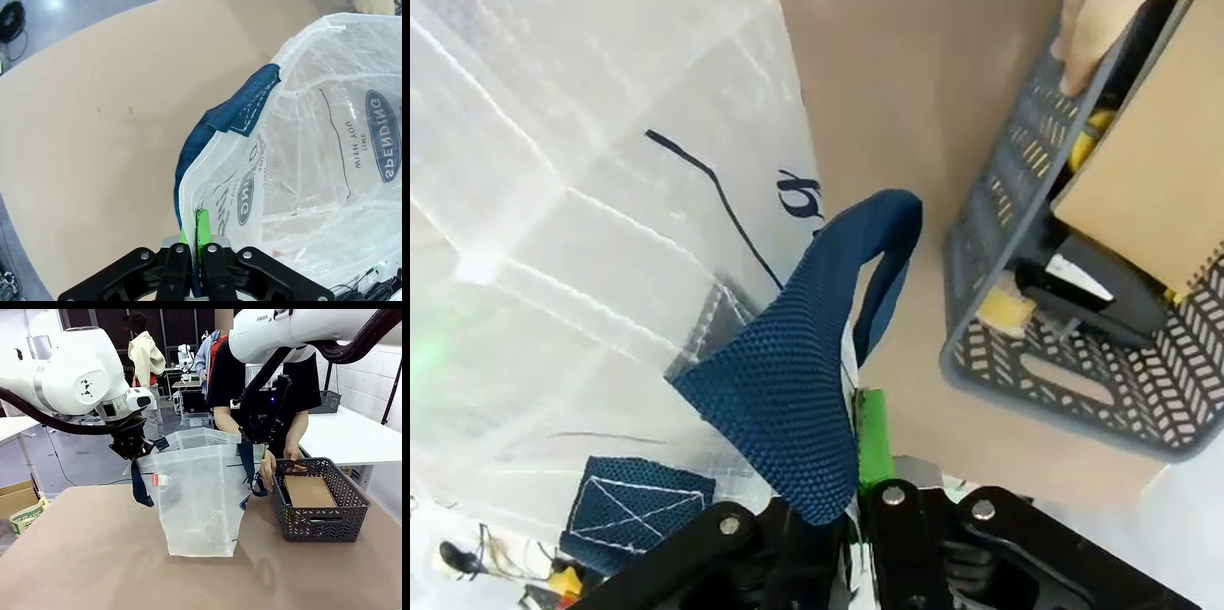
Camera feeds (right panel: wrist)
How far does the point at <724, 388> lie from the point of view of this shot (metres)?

Approximately 0.092 m.

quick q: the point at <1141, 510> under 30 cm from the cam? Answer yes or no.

No

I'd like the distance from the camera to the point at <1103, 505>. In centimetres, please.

The point at <1103, 505> sits about 50.5 cm away.

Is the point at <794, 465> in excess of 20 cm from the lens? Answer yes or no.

No

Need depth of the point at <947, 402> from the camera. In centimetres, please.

Close to 46.0 cm.

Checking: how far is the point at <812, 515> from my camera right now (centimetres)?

I'd estimate 9.2 cm.

